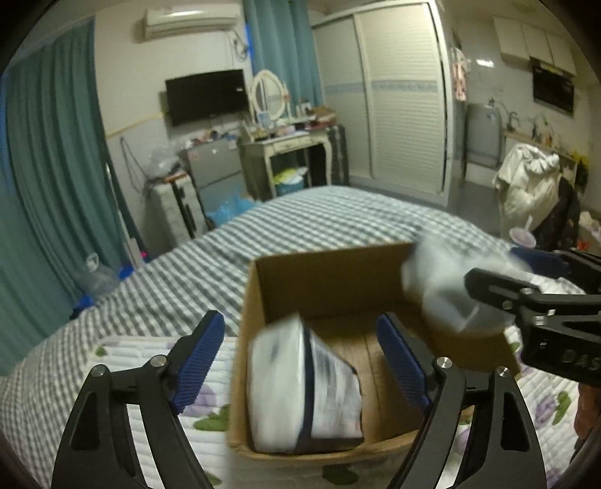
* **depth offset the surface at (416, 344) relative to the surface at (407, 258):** -16.3 cm
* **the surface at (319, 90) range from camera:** 217.3 cm
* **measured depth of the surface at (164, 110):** 137.0 cm
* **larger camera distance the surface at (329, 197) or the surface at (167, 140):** The surface at (167, 140)
